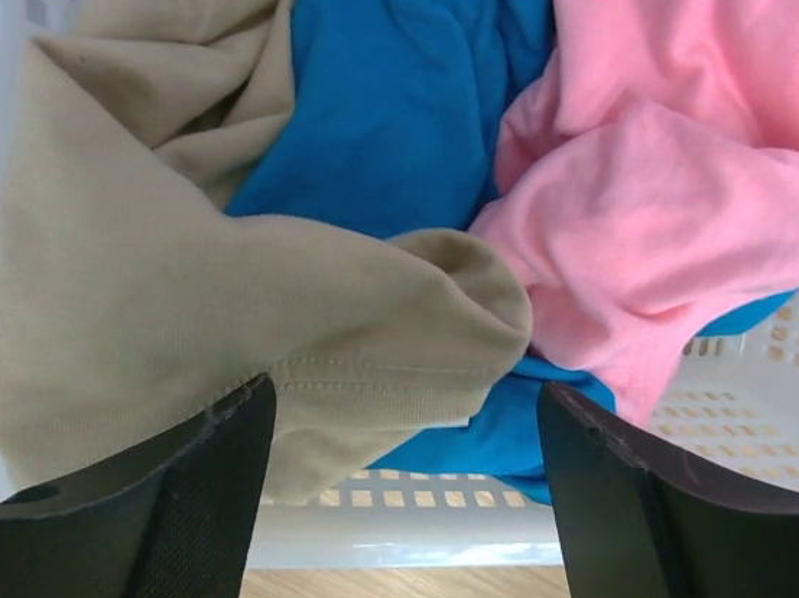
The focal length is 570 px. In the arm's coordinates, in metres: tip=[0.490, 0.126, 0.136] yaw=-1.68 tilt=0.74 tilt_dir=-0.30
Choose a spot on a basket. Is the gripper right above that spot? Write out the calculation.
Basket: at (779, 403)
Going straight down, the gripper lands at: (410, 390)
Offset right in the picture ~ 0.195 m
Offset up in the picture ~ -0.039 m
Picture right, in the arm's axes = (cos(yaw), sin(yaw)) = (cos(-1.68), sin(-1.68)) = (-0.109, -0.994)
Picture up, in the arm's axes = (-sin(yaw), cos(yaw)) = (0.994, -0.109)
Move = offset right * picture right + offset up * picture up = 0.195 * (-0.109, -0.994) + (-0.039) * (0.994, -0.109) = (-0.060, -0.190) m
New position = tip + move = (0.490, 0.126) + (-0.060, -0.190) = (0.430, -0.064) m
Distance to move = sqrt((-0.060)**2 + (-0.190)**2) = 0.199 m
Lined up (within 0.02 m)? 0.199 >= 0.02, so no
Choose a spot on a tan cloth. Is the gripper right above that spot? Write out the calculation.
Tan cloth: at (130, 304)
Going straight down, the gripper lands at: (410, 390)
Offset right in the picture ~ -0.064 m
Offset up in the picture ~ 0.025 m
Picture right, in the arm's axes = (cos(yaw), sin(yaw)) = (cos(-1.68), sin(-1.68)) = (-0.109, -0.994)
Picture up, in the arm's axes = (-sin(yaw), cos(yaw)) = (0.994, -0.109)
Move = offset right * picture right + offset up * picture up = -0.064 * (-0.109, -0.994) + 0.025 * (0.994, -0.109) = (0.032, 0.061) m
New position = tip + move = (0.490, 0.126) + (0.032, 0.061) = (0.522, 0.187) m
Distance to move = sqrt(0.032**2 + 0.061**2) = 0.069 m
Lined up (within 0.02 m)? 0.069 >= 0.02, so no
